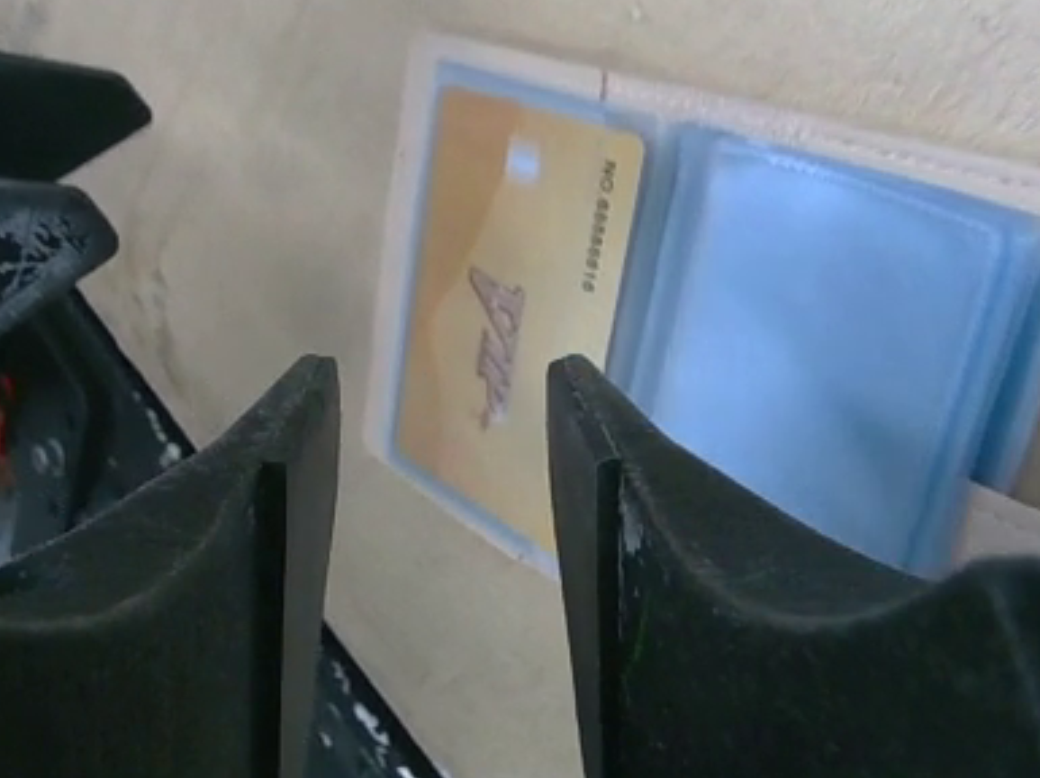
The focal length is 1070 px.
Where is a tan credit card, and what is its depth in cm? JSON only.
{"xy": [530, 187], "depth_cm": 21.3}
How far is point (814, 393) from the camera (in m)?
0.17
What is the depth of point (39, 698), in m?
0.05
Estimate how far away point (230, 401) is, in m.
0.32
